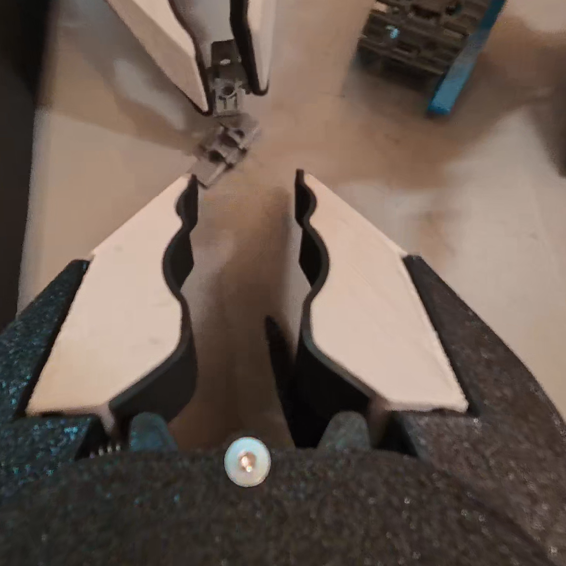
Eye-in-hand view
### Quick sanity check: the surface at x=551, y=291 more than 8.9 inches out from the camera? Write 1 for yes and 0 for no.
0

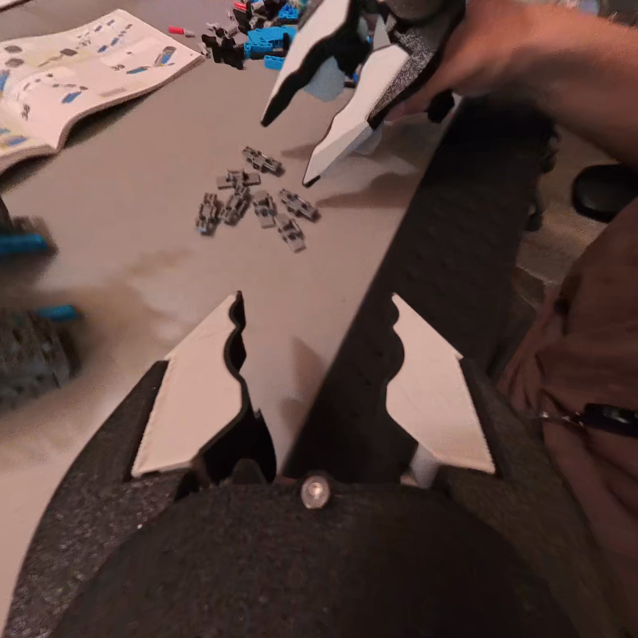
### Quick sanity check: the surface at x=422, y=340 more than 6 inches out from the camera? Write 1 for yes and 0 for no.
0

